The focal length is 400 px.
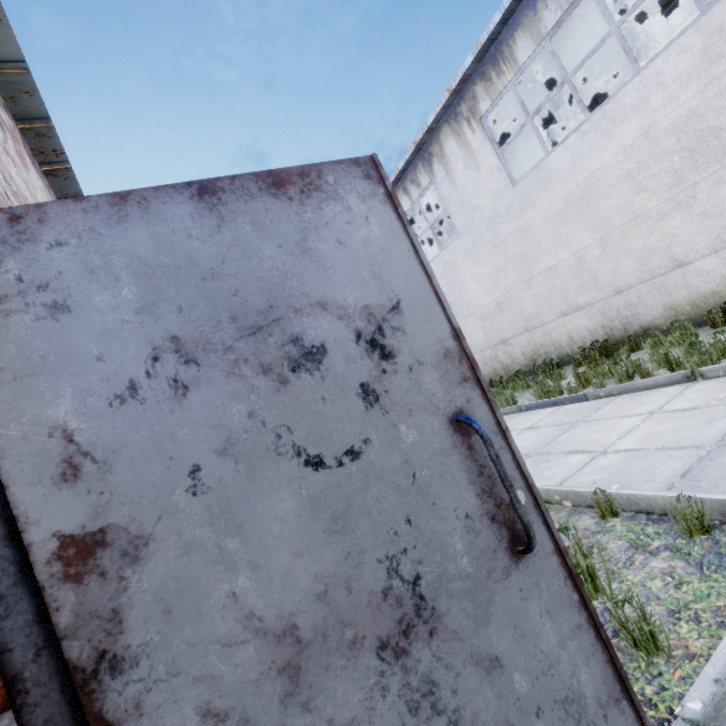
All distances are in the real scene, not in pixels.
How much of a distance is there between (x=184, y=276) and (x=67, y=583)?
69cm

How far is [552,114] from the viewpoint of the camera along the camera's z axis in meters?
16.1

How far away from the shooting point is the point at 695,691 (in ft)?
4.60

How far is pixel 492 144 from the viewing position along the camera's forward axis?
10.6 meters

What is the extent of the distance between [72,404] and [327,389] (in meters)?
0.56

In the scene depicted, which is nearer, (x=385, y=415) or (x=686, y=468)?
(x=385, y=415)

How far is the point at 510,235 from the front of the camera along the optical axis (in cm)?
1103

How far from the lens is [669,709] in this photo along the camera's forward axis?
1525 mm

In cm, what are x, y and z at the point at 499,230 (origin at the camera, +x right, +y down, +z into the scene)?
(388, -379, 1129)

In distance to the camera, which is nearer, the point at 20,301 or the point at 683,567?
the point at 20,301

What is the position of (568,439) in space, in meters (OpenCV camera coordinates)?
(2.59, 0.95, 5.01)

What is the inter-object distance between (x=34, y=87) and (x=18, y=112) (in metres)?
0.31

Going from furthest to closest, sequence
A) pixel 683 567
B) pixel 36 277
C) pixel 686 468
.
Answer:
pixel 686 468, pixel 683 567, pixel 36 277

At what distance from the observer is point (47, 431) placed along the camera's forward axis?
2.69 ft

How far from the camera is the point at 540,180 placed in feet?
32.0

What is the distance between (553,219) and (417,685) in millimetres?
10867

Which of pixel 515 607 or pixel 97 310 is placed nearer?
pixel 97 310

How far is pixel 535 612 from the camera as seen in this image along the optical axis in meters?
1.13

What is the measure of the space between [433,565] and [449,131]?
13.0m

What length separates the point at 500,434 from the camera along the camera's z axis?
1229mm

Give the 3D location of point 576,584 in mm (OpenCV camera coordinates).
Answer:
(638, 662, 1196)

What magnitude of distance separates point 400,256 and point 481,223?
11637mm

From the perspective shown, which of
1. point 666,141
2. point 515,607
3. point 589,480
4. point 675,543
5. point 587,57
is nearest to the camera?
point 515,607
